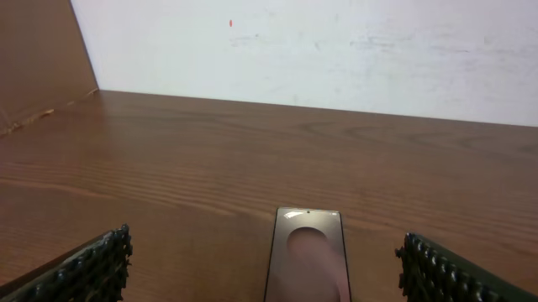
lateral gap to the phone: 1.4 inches to the right
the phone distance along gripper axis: 4.7 inches
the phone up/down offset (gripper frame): 6.1 inches down
